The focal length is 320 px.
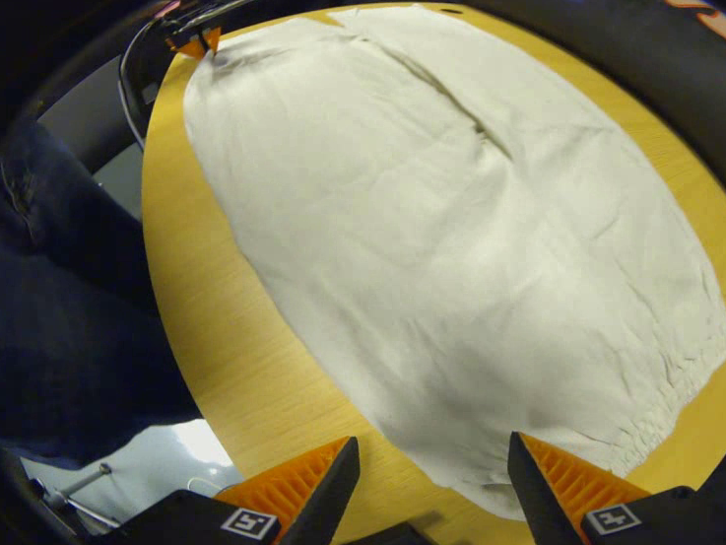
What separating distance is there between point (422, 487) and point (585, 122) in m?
0.453

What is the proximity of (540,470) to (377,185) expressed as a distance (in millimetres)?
227

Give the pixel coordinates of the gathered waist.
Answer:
(668, 410)

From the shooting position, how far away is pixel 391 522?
15.1 cm

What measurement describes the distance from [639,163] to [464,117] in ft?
0.737

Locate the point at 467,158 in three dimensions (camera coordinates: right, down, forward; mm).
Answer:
(80, -109, 236)

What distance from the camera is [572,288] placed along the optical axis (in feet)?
0.616

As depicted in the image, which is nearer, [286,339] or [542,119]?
[286,339]

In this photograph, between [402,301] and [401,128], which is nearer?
[402,301]

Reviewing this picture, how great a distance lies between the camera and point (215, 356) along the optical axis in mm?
208

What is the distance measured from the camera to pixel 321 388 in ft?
0.632

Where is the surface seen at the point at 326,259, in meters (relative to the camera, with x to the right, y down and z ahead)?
(-0.025, -0.010, 0.219)

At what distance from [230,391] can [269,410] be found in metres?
0.034

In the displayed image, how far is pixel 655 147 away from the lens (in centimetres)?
27.1

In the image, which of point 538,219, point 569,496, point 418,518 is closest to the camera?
point 569,496

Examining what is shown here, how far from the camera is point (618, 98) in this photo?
1.046 feet

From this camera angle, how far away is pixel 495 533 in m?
0.136

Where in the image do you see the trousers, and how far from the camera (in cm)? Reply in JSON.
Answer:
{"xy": [452, 242], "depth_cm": 21.1}

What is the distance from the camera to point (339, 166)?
248mm
